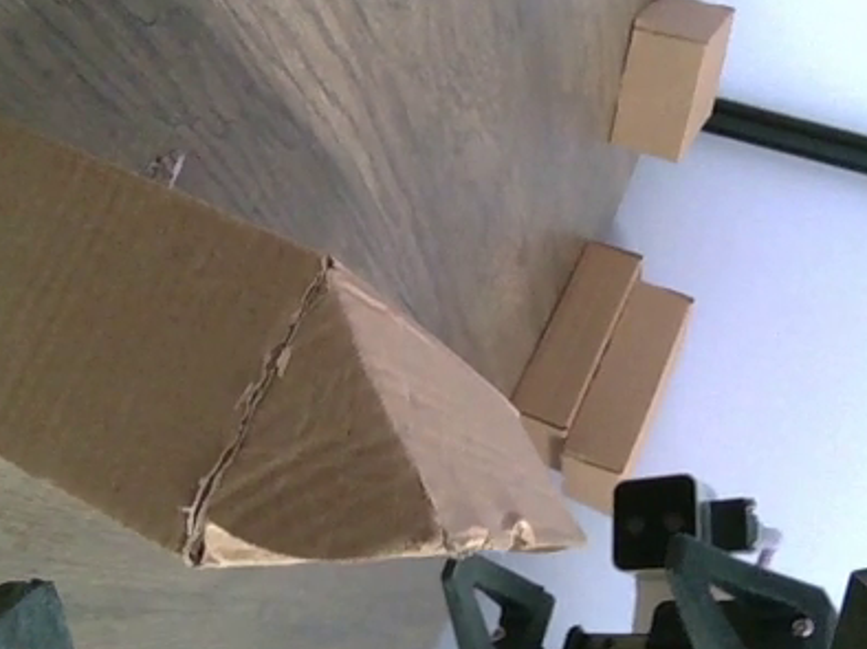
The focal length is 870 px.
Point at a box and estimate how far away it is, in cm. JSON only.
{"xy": [177, 364], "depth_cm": 13.6}
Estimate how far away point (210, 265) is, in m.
0.140
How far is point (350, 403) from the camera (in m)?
0.129
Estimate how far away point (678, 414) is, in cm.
83.9
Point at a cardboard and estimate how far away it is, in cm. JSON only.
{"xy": [681, 38], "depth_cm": 66.3}
